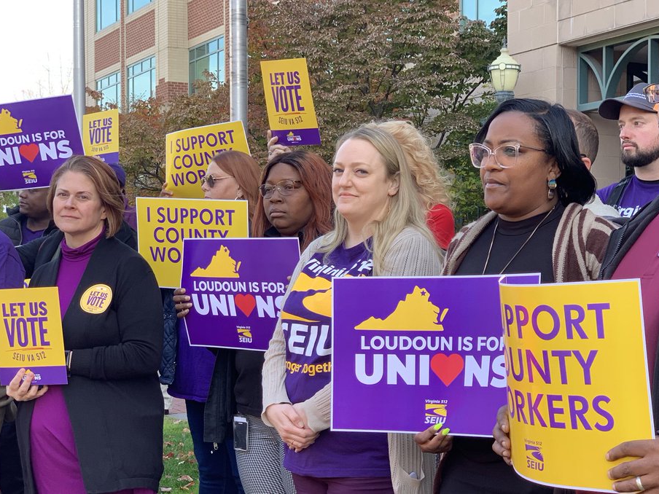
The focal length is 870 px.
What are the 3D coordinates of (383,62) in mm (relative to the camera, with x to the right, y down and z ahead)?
(1092, -3715, 17437)

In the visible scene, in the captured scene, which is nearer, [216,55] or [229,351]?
[229,351]

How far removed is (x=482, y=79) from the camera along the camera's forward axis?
18449 millimetres

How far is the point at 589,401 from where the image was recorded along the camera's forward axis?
204 cm

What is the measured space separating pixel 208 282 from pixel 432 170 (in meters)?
1.35

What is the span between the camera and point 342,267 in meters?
3.61

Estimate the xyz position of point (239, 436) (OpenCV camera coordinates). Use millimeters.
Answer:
(-450, 948, 4380)

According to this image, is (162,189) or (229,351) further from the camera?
(162,189)

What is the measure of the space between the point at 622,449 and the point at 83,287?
9.70 ft

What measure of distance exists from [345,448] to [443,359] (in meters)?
0.75

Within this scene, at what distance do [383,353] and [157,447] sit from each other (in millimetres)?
1768

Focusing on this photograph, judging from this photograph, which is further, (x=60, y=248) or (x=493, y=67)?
(x=493, y=67)

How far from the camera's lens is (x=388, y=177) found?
145 inches

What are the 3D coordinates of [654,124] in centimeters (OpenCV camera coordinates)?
(179, -67, 471)

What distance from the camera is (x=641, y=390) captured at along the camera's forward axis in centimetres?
200

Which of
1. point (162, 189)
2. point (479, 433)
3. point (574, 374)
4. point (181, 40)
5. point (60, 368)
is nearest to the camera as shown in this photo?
point (574, 374)

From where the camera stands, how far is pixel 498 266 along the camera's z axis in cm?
300

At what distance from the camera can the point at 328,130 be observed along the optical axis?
692 inches

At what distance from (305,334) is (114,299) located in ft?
3.89

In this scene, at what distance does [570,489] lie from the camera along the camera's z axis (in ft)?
7.85

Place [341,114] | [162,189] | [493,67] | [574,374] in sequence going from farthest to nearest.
[341,114]
[493,67]
[162,189]
[574,374]

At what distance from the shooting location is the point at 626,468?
1964 millimetres

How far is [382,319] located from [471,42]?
53.2 ft
